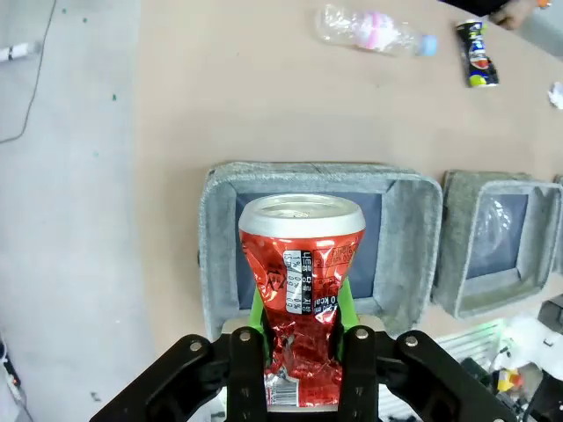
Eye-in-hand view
ok so the spot at [464, 71] and the spot at [63, 306], which one is further away from the camera in this shot
=> spot at [63, 306]
Taking 0.7m as the threshold, is the spot at [198, 147] beyond it from the camera? (Y/N)
=> N
Of the spot at [142, 156] and the spot at [323, 310], which lies nearer to the camera?
=> spot at [323, 310]
How far into the scene is the spot at [259, 110], counting from the camera, in m? Number only.
=> 0.382
Could you estimate how far the spot at [323, 224] is from the camera, in m? Number only.
=> 0.107
How far do you reckon the spot at [464, 71] is from the spot at [198, 147], in m? Number only.
=> 0.429
